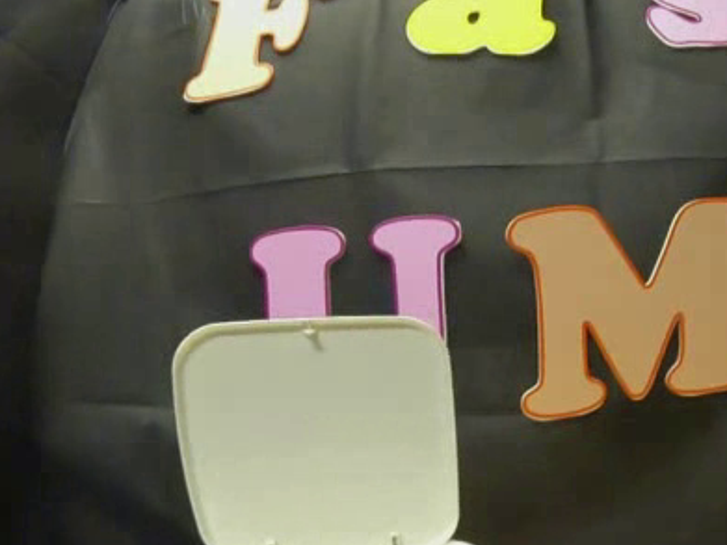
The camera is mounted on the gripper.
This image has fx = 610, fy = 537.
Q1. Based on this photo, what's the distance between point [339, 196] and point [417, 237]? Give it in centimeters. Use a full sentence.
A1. From point [339, 196] to point [417, 237] it is 13.7 cm.

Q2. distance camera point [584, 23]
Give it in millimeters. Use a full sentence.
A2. Point [584, 23] lies at roughly 759 mm from the camera.

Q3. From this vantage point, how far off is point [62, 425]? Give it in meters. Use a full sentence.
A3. Measured from the camera, point [62, 425] is 0.872 m away.

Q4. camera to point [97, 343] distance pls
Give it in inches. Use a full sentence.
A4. From where the picture was taken, point [97, 343] is about 35.0 in away.

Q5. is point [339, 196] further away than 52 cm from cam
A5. yes

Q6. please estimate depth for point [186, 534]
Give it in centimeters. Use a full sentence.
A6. The z-distance from the camera to point [186, 534] is 82.6 cm.

